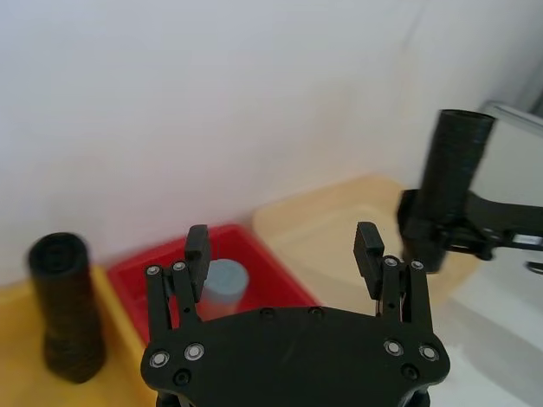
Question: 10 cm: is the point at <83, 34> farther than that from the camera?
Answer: Yes.

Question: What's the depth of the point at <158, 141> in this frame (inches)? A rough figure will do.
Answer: 13

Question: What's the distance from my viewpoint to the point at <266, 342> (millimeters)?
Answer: 108

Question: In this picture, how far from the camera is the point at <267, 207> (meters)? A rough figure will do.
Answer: 0.53

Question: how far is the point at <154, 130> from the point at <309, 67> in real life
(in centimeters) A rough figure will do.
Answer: 20

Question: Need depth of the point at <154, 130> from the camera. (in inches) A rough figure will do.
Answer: 13

